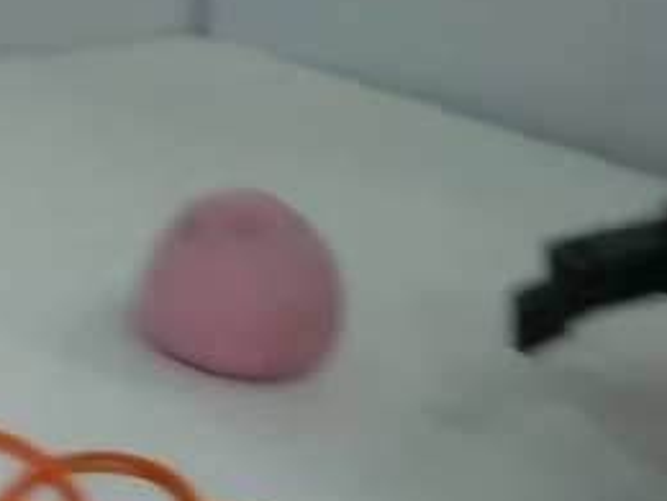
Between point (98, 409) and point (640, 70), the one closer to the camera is point (98, 409).
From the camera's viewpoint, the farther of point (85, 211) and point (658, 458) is point (85, 211).
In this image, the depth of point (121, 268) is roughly twenty inches.
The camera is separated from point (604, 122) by thirty-two inches.
